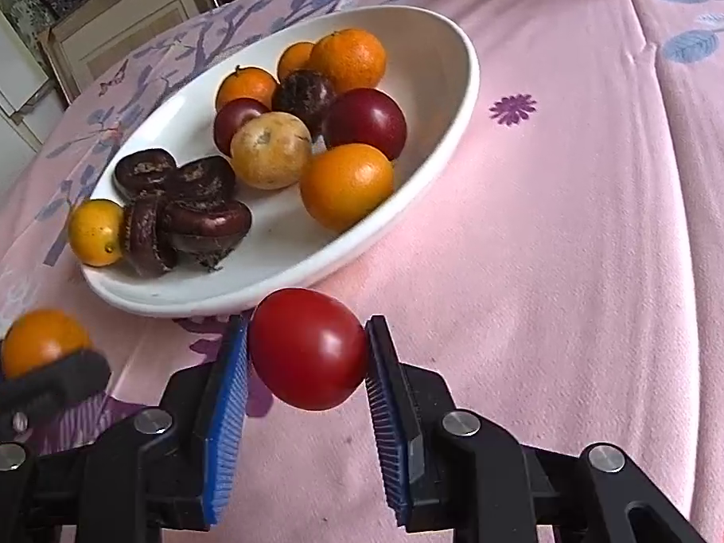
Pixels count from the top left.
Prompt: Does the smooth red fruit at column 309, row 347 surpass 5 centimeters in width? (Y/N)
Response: N

